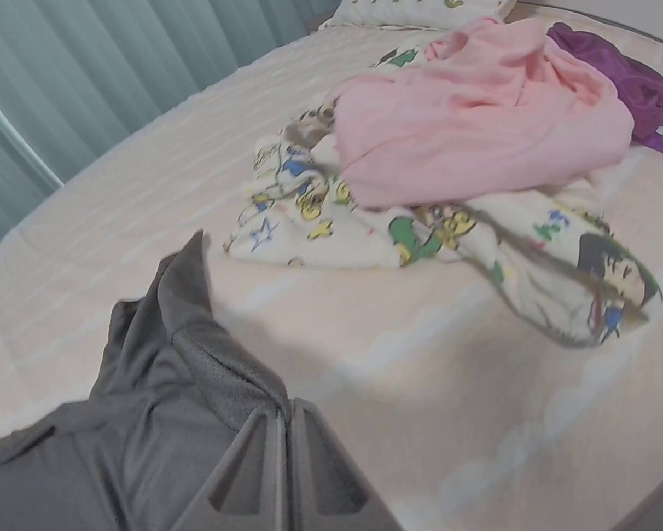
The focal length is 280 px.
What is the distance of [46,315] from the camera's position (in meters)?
0.260

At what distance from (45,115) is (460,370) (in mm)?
1623

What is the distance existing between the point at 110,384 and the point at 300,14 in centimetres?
153.1

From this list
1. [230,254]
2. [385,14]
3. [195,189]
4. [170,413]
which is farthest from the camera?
[385,14]

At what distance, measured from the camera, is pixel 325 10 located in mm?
1078

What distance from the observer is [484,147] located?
0.136 metres

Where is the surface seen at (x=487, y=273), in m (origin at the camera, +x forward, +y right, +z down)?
(0.165, 0.095, 0.005)

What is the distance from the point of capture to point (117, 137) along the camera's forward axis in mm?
1004

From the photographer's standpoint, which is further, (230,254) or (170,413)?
(230,254)

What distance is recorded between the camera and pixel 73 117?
83.9 centimetres

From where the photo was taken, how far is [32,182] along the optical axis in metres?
0.876

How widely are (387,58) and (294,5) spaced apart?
1.136m

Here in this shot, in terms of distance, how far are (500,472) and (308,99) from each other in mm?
478

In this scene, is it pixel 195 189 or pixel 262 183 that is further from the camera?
pixel 195 189

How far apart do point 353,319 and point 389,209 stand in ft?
0.227

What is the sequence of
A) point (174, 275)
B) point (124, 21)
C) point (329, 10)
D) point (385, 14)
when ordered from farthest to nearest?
point (329, 10)
point (124, 21)
point (385, 14)
point (174, 275)

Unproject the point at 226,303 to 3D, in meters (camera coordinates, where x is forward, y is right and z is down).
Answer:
(0.200, -0.077, 0.029)

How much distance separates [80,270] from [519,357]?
48.0cm

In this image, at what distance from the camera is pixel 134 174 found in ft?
1.527

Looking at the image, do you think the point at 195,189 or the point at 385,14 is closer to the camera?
the point at 195,189

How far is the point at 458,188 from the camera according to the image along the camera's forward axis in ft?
0.464

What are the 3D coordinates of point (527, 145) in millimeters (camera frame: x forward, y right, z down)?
(129, 104, -60)

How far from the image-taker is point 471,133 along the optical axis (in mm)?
140
